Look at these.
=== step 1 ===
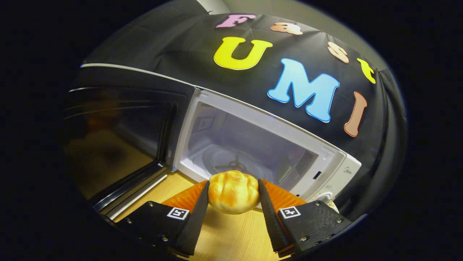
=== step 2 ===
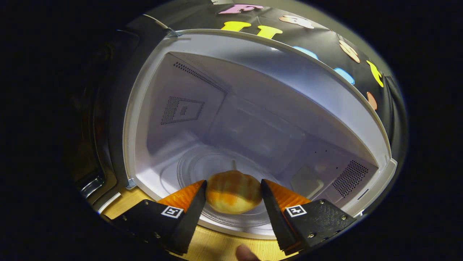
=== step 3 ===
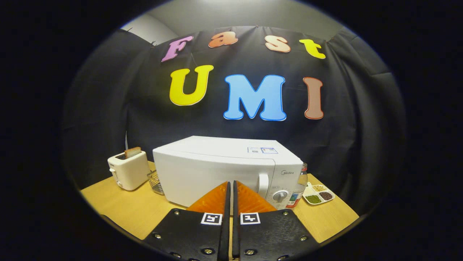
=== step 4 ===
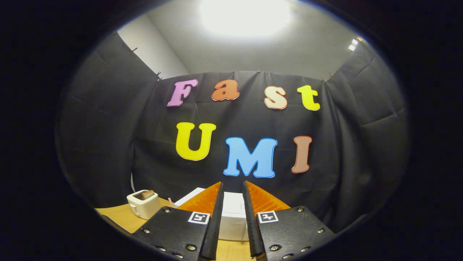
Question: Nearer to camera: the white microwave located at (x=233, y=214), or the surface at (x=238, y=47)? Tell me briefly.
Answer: Looks like the white microwave located at (x=233, y=214).

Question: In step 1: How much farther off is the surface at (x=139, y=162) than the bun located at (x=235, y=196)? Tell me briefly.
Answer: Just about 0.065 m.

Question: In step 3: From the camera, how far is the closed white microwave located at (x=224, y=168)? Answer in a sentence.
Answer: The camera is 0.248 m from the closed white microwave located at (x=224, y=168).

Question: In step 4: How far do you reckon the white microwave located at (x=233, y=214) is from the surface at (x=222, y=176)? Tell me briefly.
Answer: roughly 0.375 m

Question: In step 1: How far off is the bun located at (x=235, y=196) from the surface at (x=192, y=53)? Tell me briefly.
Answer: Around 0.850 m, point to point.

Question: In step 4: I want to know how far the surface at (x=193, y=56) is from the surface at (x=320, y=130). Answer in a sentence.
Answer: They're about 2.551 m apart.

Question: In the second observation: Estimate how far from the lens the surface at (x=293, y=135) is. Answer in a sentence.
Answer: The depth is 0.306 m.

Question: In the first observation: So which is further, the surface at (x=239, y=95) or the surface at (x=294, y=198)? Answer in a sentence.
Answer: The surface at (x=239, y=95) is the more distant one.

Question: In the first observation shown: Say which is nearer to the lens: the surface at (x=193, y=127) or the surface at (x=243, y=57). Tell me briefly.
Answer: The surface at (x=193, y=127), I think.

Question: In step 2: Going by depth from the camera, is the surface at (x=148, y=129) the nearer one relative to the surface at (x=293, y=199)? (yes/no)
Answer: no

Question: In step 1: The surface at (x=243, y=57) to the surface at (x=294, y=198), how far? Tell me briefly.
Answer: Just about 0.677 m.

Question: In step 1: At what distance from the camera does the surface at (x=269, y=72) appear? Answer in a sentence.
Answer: It's 0.483 m away.

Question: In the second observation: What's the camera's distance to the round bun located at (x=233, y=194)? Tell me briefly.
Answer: Close to 0.108 m.

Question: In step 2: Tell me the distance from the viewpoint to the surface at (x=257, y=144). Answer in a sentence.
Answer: It's 0.339 m away.

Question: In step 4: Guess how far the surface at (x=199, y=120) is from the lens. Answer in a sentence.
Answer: It's roughly 0.830 m from the lens.

